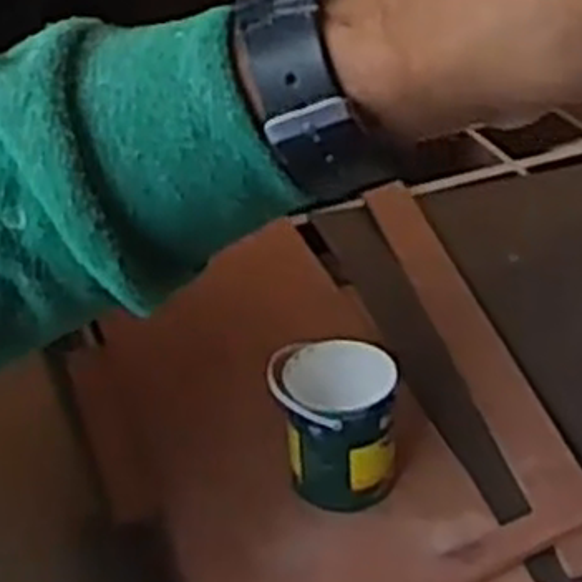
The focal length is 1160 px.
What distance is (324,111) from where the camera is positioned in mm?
273

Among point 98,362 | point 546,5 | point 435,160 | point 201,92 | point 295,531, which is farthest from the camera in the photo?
point 435,160

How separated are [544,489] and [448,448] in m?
0.187

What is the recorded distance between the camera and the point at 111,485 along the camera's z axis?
6.571 ft

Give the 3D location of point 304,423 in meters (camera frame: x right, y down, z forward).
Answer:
(0.019, 0.193, 1.715)

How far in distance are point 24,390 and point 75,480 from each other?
0.710 ft

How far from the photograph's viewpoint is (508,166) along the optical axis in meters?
2.841

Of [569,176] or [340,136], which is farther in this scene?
[569,176]

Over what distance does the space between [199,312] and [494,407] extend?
0.537 m

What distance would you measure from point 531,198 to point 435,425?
846 millimetres

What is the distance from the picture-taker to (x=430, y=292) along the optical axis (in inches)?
90.13

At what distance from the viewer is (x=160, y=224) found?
30.1 centimetres

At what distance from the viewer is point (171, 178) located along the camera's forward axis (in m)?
0.291

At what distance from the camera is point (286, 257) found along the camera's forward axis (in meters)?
2.255

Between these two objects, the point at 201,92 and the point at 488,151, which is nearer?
the point at 201,92

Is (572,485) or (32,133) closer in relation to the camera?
(32,133)

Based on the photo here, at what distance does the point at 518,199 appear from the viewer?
8.757 ft

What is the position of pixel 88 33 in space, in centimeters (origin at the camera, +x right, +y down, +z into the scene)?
(-5.5, -6.9, 30.9)

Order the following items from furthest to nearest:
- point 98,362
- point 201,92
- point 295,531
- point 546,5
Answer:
1. point 98,362
2. point 295,531
3. point 201,92
4. point 546,5

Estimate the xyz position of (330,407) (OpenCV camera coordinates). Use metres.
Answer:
(0.058, 0.167, 1.699)

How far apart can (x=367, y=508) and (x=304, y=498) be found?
98 mm

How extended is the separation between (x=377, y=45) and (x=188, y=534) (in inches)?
59.54

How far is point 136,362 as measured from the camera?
209.4 cm
